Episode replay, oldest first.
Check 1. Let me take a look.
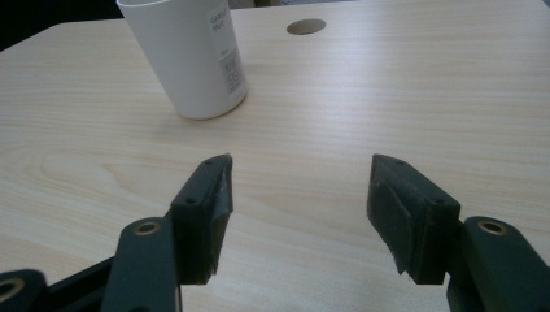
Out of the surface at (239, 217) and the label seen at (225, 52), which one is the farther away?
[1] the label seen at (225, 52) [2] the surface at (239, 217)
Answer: 1
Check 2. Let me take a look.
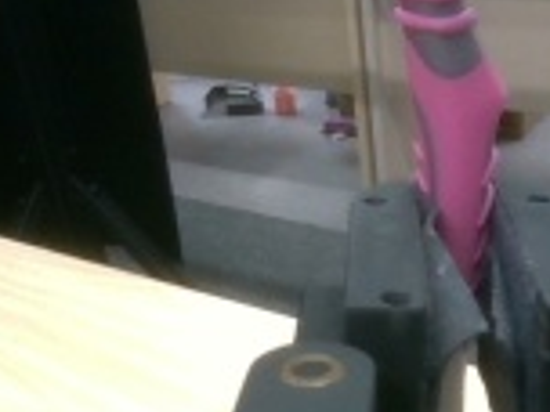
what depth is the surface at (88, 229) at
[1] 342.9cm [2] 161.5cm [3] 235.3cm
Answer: 2
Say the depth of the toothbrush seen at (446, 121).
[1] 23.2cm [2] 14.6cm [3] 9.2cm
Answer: 3
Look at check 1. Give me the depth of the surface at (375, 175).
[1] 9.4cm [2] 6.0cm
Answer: 1
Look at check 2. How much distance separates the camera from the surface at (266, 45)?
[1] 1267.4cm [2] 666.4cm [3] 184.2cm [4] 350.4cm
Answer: 3
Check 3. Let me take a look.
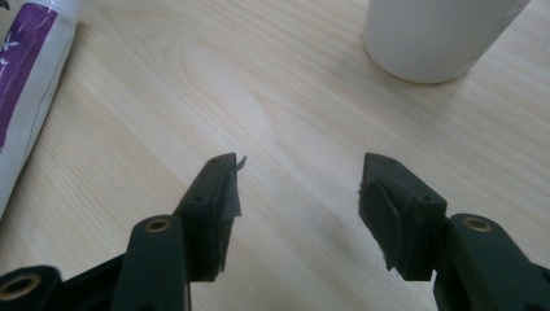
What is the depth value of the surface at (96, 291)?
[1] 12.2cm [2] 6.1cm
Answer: 2
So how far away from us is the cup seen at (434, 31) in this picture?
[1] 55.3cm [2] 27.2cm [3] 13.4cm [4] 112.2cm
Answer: 3
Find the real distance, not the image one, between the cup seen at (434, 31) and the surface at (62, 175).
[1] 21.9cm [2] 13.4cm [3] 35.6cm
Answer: 1
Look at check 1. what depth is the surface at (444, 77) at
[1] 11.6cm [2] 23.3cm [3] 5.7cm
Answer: 2
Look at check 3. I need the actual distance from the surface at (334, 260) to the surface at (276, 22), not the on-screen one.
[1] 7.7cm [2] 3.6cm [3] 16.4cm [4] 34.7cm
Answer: 3
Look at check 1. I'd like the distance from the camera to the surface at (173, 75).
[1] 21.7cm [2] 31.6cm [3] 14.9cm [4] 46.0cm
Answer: 1
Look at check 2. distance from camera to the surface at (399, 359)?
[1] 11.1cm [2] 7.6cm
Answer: 2
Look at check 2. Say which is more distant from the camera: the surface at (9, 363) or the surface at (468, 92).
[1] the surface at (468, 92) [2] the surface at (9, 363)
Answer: 2
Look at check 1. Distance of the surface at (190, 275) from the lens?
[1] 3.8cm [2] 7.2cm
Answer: 2
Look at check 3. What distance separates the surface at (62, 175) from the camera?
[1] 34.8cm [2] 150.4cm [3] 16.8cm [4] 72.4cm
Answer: 3
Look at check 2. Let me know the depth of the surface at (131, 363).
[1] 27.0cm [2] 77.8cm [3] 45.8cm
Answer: 3
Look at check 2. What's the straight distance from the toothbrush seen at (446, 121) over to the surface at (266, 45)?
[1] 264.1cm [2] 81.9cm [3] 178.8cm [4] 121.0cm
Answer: 3
